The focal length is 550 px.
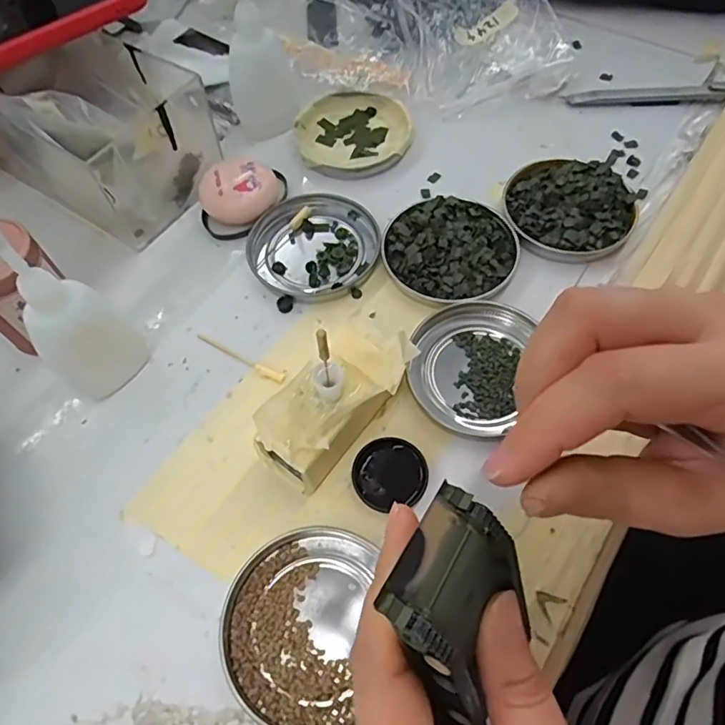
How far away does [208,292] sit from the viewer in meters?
0.332

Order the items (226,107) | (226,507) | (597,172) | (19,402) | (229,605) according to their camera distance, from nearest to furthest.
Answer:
(229,605) < (226,507) < (19,402) < (597,172) < (226,107)

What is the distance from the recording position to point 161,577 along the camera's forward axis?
0.255m

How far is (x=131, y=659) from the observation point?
239 millimetres

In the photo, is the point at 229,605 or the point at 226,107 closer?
the point at 229,605

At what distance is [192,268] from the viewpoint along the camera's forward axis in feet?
1.123

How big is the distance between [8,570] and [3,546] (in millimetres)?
13

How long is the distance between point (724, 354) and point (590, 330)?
1.37 inches

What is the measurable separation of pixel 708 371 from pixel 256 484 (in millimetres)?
200

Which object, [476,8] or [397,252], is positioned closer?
[397,252]

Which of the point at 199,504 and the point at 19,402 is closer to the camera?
the point at 199,504

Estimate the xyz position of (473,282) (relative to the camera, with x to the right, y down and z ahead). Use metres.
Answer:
(0.064, -0.046, 0.317)

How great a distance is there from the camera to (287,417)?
0.253 metres

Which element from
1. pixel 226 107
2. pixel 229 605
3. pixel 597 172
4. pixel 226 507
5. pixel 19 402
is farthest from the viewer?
pixel 226 107

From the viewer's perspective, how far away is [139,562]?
25.9cm

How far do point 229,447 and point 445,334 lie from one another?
5.14 inches

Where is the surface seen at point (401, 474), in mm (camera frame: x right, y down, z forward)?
(19, 54, 269)

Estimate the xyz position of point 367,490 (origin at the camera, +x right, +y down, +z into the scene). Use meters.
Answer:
(0.003, 0.062, 0.268)

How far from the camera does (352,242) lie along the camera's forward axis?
1.132 ft

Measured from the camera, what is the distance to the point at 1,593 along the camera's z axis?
25.5 centimetres

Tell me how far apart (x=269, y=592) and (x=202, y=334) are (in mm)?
147

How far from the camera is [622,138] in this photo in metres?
0.380

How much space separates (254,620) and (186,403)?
0.117 metres
